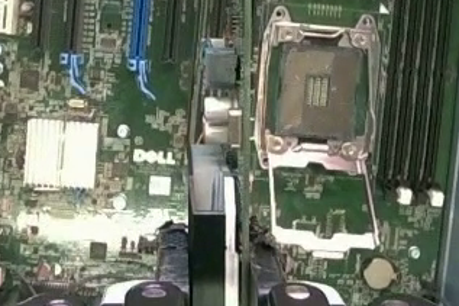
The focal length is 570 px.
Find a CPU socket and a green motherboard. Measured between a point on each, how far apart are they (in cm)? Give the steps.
CPU socket: pixel (319, 68), depth ~ 36.2 cm
Green motherboard: pixel (87, 97), depth ~ 35.9 cm
Offset across the image ~ 14.7 cm
Depth offset = 36.2 - 35.9 = 0.3 cm
Straight-line distance = sqrt(offset across the image**2 + depth offset**2) = sqrt(14.7**2 + 0.3**2) = 14.7 cm
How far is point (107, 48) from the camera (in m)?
0.359
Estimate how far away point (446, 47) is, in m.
0.364
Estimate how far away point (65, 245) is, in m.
0.363
